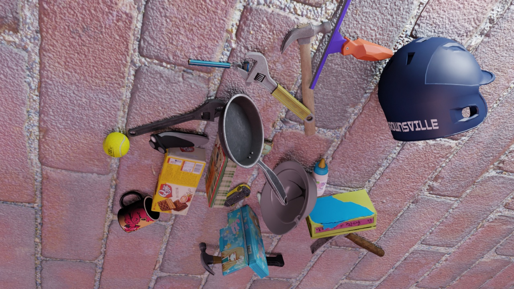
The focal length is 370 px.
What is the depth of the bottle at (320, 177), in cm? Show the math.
Edge pixels: (321, 158), (319, 196)
Physical size ≈ 11.9 cm
Apparent size = sqrt((321 - 319)^2 + (196 - 158)^2) = 38 px
Depth = focal length * physical size / apparent size = 370 * 11.9 / 38 = 115.9 cm
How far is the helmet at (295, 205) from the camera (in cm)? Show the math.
Edge pixels: (286, 160), (286, 233)
Physical size ≈ 22.3 cm
Apparent size = 233 - 160 = 73 px
Depth = focal length * physical size / apparent size = 370 * 22.3 / 73 = 113.0 cm
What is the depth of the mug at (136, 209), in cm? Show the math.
Edge pixels: (117, 212), (159, 212)
Physical size ≈ 12.9 cm
Apparent size = 159 - 117 = 42 px
Depth = focal length * physical size / apparent size = 370 * 12.9 / 42 = 113.6 cm
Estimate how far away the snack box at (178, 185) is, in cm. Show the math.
Edge pixels: (188, 147), (169, 213)
Physical size ≈ 20.1 cm
Apparent size = sqrt((188 - 169)^2 + (213 - 147)^2) = 69 px
Depth = focal length * physical size / apparent size = 370 * 20.1 / 69 = 107.8 cm
